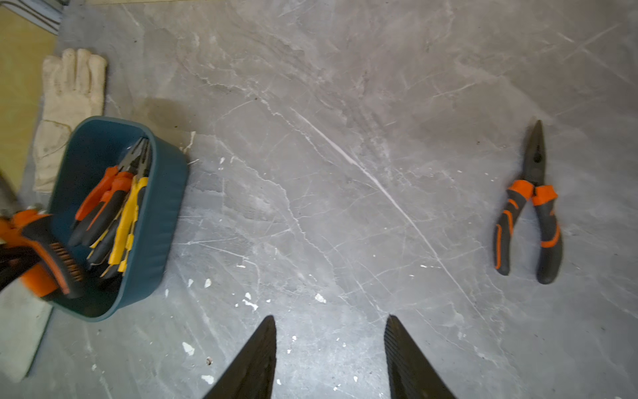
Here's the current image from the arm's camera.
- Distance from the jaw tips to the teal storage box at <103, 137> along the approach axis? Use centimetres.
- 26.4 cm
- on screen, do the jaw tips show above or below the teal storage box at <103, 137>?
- below
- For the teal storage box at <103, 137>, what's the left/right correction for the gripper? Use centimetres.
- left 32.6 cm
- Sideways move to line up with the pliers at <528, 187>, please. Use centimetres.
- right 21.3 cm
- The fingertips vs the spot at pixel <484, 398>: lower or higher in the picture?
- higher
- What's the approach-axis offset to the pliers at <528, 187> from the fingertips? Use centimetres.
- 15.7 cm
